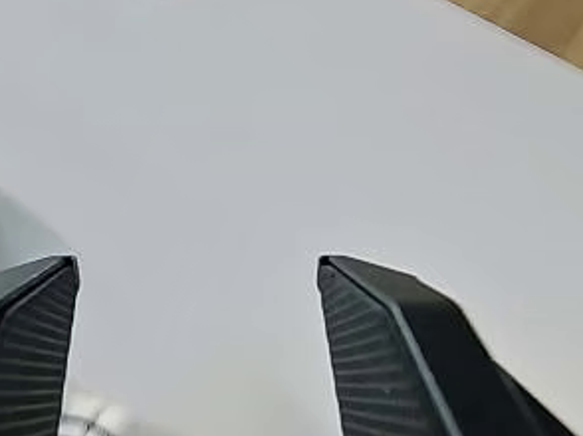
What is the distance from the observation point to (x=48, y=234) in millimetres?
148

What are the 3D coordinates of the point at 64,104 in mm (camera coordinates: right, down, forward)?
(-73, -37, 186)

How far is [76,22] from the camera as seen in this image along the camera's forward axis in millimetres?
220

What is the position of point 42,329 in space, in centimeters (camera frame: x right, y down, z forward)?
(-3.6, 1.6, 8.2)

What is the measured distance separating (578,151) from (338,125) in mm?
106

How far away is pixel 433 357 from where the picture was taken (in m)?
0.07

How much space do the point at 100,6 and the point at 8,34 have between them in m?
0.04

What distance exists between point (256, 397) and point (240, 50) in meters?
0.15

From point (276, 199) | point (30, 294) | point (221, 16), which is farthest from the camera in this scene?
point (221, 16)

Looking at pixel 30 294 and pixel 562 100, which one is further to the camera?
pixel 562 100

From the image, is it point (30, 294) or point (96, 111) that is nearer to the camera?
point (30, 294)

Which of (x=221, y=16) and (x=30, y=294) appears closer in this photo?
(x=30, y=294)

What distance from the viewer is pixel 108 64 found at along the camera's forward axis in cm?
20.8

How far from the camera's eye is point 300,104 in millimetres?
228

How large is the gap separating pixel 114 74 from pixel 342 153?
0.08 meters

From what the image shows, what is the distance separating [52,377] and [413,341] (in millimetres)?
52

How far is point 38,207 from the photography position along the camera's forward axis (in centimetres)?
15.3

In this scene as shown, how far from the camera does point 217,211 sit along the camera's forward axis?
17.5 centimetres

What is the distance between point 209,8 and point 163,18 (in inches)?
0.95

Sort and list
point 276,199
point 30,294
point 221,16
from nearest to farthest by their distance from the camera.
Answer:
point 30,294
point 276,199
point 221,16

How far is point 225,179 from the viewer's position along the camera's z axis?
0.609 feet

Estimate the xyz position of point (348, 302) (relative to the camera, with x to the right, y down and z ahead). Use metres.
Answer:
(0.008, 0.013, 0.093)

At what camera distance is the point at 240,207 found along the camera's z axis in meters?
0.18
